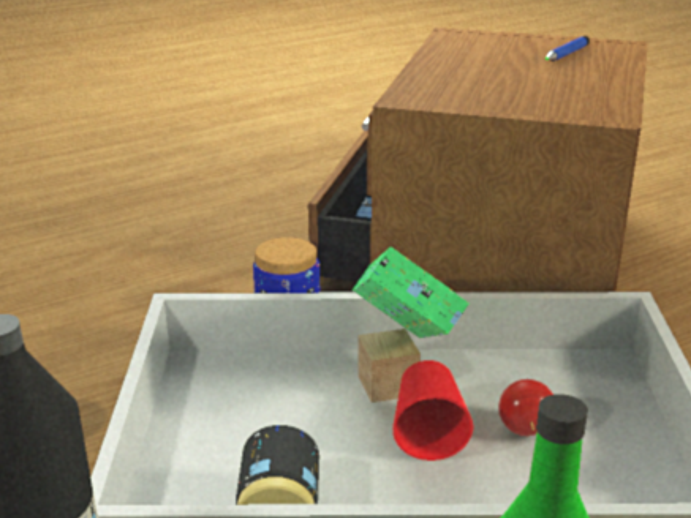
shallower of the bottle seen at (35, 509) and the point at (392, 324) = bottle seen at (35, 509)
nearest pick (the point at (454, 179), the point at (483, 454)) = point at (483, 454)
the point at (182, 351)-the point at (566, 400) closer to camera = point at (566, 400)
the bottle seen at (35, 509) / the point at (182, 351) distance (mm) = 528
